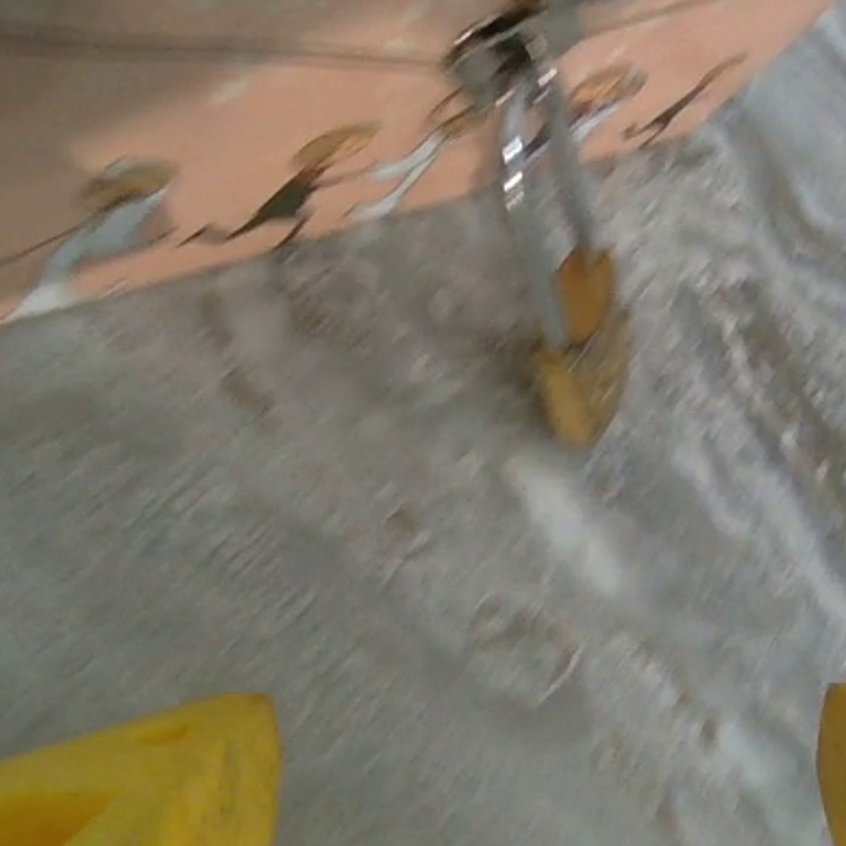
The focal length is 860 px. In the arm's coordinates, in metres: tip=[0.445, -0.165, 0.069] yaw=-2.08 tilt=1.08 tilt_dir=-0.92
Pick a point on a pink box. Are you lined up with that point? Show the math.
Pink box: pixel (155, 66)
Going straight down, the gripper lands at: (344, 762)
Error right in the picture ≈ -0.054 m
Error up in the picture ≈ 0.060 m
Picture right, in the arm's axes = (cos(yaw), sin(yaw)) = (cos(-2.08), sin(-2.08)) = (-0.487, -0.873)
Picture up, in the arm's axes = (-sin(yaw), cos(yaw)) = (0.873, -0.487)
Move = error right × picture right + error up × picture up = -0.054 × (-0.487, -0.873) + 0.060 × (0.873, -0.487) = (0.079, 0.018) m
Target = tip + move = (0.445, -0.165) + (0.079, 0.018) = (0.524, -0.147) m
Length of the move = √(0.079² + 0.018²) = 0.081 m
Lined up (within 0.02 m)? 0.081 ≥ 0.02, so no
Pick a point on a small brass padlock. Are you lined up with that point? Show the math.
Small brass padlock: pixel (577, 336)
Going straight down, the gripper lands at: (344, 762)
Error right in the picture ≈ 0.025 m
Error up in the picture ≈ 0.071 m
Picture right, in the arm's axes = (cos(yaw), sin(yaw)) = (cos(-2.08), sin(-2.08)) = (-0.487, -0.873)
Picture up, in the arm's axes = (-sin(yaw), cos(yaw)) = (0.873, -0.487)
Move = error right × picture right + error up × picture up = 0.025 × (-0.487, -0.873) + 0.071 × (0.873, -0.487) = (0.050, -0.056) m
Target = tip + move = (0.445, -0.165) + (0.050, -0.056) = (0.495, -0.221) m
Length of the move = √(0.050² + (-0.056)²) = 0.075 m
Lined up (within 0.02 m)? 0.075 ≥ 0.02, so no
